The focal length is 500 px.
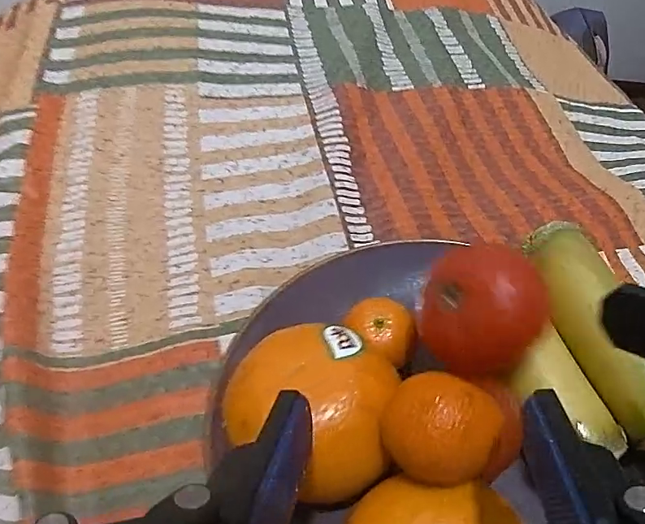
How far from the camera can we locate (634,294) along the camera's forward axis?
0.361 feet

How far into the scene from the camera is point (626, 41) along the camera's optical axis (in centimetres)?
149.5

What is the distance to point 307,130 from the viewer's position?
32.4 centimetres

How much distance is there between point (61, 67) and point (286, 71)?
0.174m

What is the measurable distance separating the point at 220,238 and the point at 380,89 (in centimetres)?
17.6

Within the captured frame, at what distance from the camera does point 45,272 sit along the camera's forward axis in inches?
9.53

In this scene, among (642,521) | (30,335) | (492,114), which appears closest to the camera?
(642,521)

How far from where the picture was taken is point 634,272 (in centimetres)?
26.1

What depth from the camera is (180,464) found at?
0.632 feet

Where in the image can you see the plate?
(289, 311)

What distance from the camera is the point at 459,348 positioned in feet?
0.530

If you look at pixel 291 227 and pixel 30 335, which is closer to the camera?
pixel 30 335

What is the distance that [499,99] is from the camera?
374 mm

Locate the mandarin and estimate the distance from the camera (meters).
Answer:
(442, 426), 0.136 meters

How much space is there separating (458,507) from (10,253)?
0.245 meters

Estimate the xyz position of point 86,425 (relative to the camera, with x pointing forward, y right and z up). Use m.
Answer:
(0.203, -0.112, -0.072)

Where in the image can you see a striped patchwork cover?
(134,206)

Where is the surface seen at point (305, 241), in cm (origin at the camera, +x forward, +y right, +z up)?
(27.1, -0.9, 1.1)

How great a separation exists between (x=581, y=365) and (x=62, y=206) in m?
0.287

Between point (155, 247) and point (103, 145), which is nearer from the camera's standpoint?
point (155, 247)
